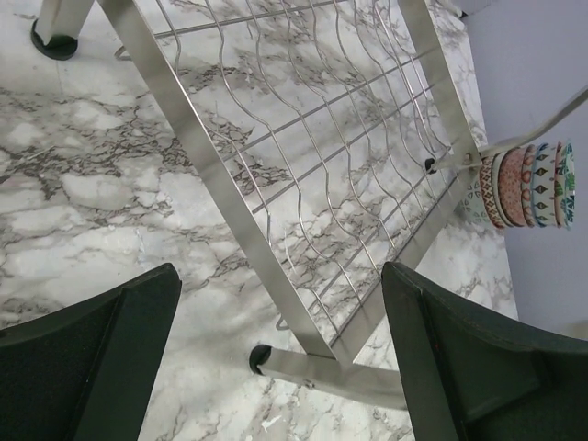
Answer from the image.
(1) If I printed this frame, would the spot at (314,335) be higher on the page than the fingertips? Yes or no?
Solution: no
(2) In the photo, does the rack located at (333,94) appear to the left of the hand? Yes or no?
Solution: no
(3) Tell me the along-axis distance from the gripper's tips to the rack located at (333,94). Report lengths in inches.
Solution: 11.3
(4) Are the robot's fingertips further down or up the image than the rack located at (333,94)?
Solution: down
